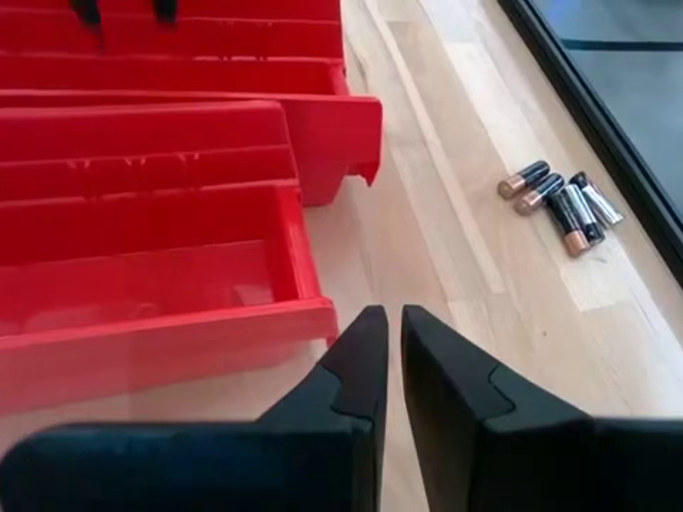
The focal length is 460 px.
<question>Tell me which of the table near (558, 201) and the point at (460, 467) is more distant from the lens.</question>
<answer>The table near (558, 201).</answer>
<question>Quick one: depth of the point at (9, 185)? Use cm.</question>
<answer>Roughly 20.5 centimetres.</answer>
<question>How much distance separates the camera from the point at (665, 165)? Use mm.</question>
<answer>Roughly 1831 millimetres.</answer>
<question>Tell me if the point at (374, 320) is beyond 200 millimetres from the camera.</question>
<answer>No.</answer>
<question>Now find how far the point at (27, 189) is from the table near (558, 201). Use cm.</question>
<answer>Roughly 33.6 centimetres.</answer>
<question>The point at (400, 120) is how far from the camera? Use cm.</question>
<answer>Roughly 37.2 centimetres.</answer>
